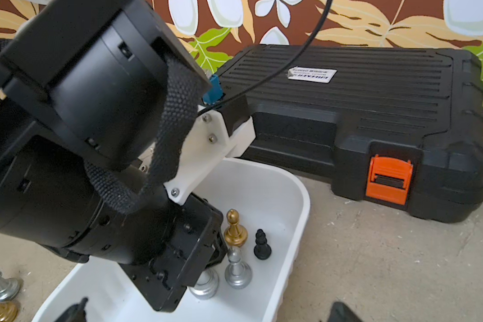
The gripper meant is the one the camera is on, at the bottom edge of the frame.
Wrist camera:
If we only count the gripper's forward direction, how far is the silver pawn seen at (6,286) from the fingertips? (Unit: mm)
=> 163 millimetres
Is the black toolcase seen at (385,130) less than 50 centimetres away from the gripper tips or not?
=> yes
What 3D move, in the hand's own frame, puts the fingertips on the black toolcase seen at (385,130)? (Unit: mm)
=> 183 millimetres to the right, 37 millimetres down, 225 millimetres forward
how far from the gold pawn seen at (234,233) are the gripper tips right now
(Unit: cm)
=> 22.9 centimetres
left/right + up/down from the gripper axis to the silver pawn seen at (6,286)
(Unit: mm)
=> 213 millimetres to the left, 180 millimetres down
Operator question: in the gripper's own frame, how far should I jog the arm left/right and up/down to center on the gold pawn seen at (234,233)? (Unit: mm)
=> 30 millimetres to the right, 130 millimetres down
